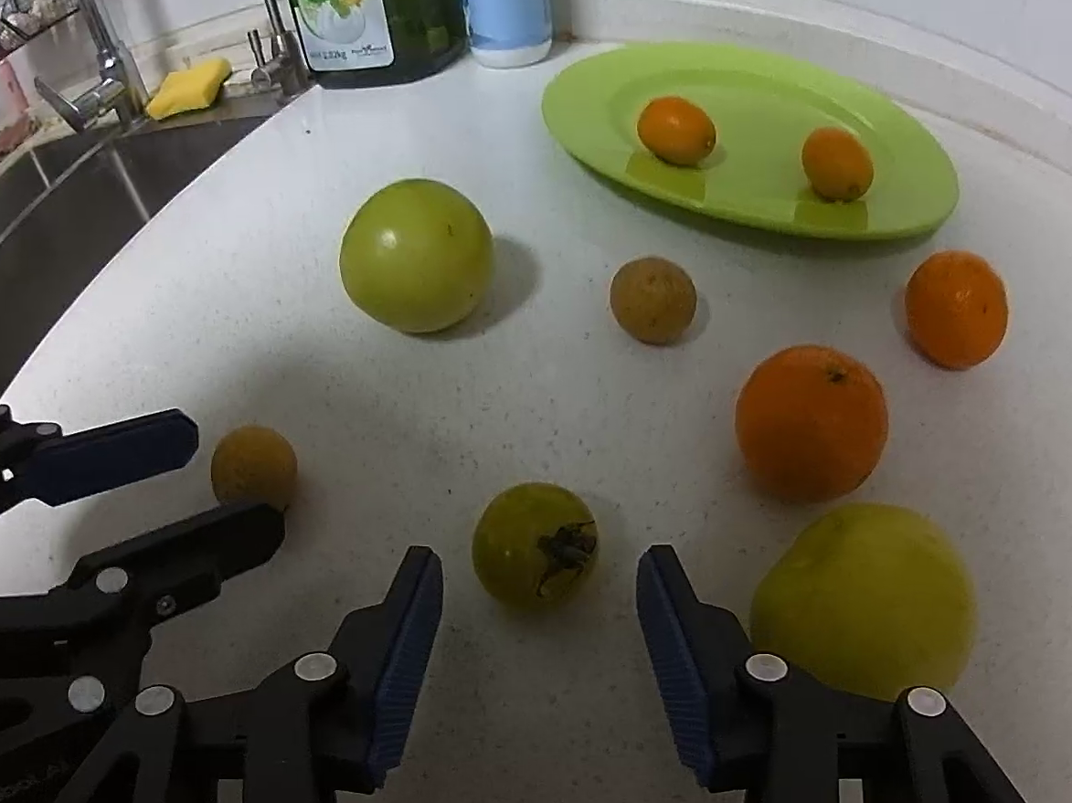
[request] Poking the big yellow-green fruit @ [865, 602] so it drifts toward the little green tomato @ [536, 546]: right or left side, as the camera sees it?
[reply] right
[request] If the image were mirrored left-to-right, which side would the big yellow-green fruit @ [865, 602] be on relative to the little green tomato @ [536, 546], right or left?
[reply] left
